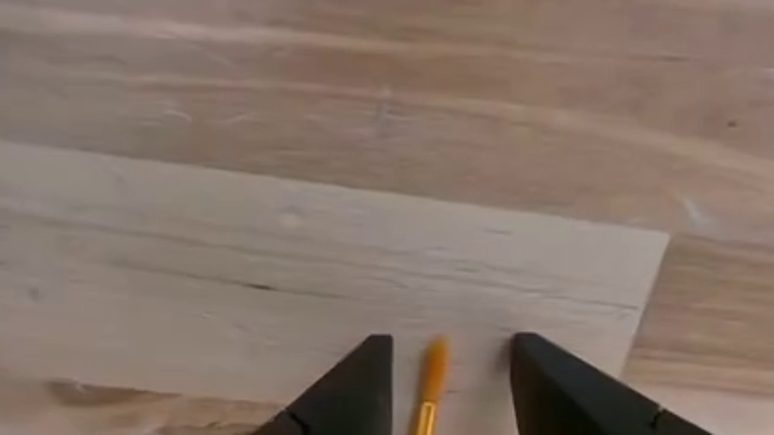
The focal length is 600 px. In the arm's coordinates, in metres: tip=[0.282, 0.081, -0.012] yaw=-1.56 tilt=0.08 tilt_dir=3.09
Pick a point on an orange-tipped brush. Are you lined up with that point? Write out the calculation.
Orange-tipped brush: at (422, 423)
Spot straight below the gripper: (462, 349)
Error right in the picture ≈ -0.007 m
Error up in the picture ≈ -0.016 m
Picture right, in the arm's axes = (cos(yaw), sin(yaw)) = (cos(-1.56), sin(-1.56)) = (0.011, -1.000)
Picture up, in the arm's axes = (-sin(yaw), cos(yaw)) = (1.000, 0.011)
Move = error right × picture right + error up × picture up = -0.007 × (0.011, -1.000) + (-0.016) × (1.000, 0.011) = (-0.016, 0.007) m
Target = tip + move = (0.282, 0.081) + (-0.016, 0.007) = (0.266, 0.088) m
Length of the move = √((-0.016)² + 0.007²) = 0.017 m
Lined up (within 0.02 m)? 0.017 < 0.02, so yes
